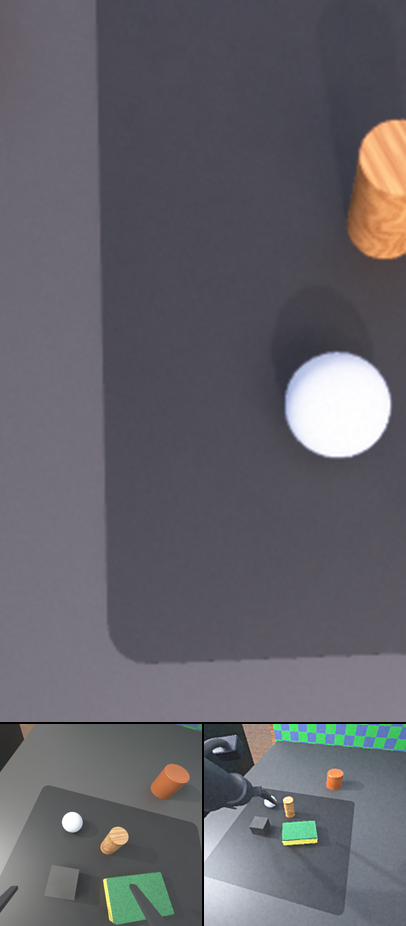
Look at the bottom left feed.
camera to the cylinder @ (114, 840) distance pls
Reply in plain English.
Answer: Estimated at 19.9 cm.
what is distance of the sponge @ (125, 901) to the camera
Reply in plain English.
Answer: Estimated at 19.9 cm.
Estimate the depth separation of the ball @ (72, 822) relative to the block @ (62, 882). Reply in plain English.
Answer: 4.6 cm.
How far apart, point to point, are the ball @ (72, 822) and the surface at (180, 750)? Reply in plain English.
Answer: I'd say 47.5 cm.
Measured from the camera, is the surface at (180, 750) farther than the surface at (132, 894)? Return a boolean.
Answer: True
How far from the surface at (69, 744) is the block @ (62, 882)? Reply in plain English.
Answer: Approximately 38.1 cm.
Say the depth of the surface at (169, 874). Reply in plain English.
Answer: Roughly 26.7 cm from the viewpoint.
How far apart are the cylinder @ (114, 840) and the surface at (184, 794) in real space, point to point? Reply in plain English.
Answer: Around 29.5 cm.
